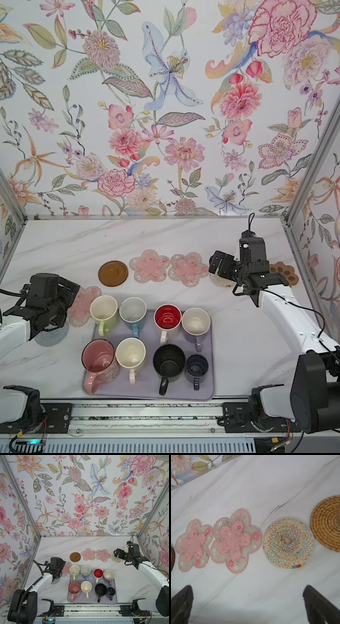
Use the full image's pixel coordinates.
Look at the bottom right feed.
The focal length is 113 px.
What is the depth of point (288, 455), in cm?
30.5
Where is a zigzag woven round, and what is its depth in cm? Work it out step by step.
Position in the image: (287, 543)
Edge pixels: (278, 567), (297, 520)
Span in pixels = sqrt((297 - 278)**2 + (567 - 520)**2) = 51 px
Actual span ~ 10.3 cm
Distance from the camera = focal length * actual span / span in pixels = 113 * 10.3 / 51 = 22.8 cm
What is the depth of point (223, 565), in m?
0.293
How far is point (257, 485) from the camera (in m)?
0.318
